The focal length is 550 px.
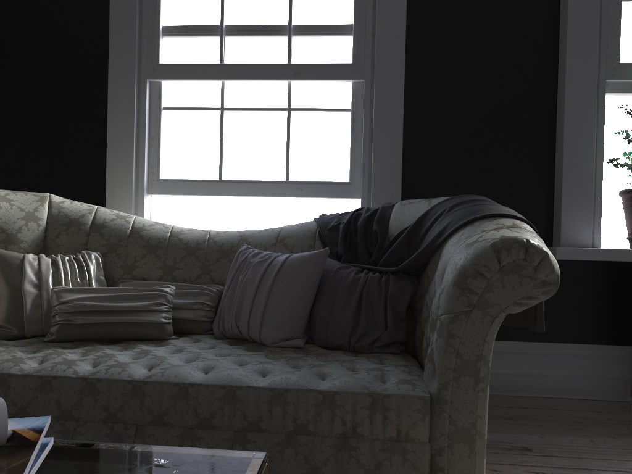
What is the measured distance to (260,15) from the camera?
3399 mm

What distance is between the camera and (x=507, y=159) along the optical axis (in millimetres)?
3363

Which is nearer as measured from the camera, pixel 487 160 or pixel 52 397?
pixel 52 397

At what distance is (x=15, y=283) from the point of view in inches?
96.4

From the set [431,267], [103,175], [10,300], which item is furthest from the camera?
[103,175]

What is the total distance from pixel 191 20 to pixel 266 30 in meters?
0.48

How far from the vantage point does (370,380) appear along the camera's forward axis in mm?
1875

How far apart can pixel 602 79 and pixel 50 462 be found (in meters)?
3.42

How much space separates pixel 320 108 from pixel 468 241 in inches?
70.5

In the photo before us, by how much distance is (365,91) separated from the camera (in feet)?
10.9

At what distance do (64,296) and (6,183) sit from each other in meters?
1.71

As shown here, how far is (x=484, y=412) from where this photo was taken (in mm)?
1755

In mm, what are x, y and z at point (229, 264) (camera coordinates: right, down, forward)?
(-443, 85, 2816)

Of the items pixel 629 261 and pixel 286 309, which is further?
pixel 629 261

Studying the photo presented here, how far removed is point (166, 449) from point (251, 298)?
1.53 m

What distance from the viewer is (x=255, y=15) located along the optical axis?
134 inches

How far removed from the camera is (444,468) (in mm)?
1766

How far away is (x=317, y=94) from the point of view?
11.3 ft

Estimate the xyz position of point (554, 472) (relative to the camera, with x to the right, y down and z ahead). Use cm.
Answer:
(97, 91, 222)

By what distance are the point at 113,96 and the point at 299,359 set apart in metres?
2.25

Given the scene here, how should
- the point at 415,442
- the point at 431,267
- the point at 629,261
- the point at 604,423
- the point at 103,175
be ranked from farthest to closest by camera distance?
the point at 103,175
the point at 629,261
the point at 604,423
the point at 431,267
the point at 415,442

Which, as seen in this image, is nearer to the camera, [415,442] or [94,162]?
[415,442]

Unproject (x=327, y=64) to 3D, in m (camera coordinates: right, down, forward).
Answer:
(0.07, -1.12, 3.35)
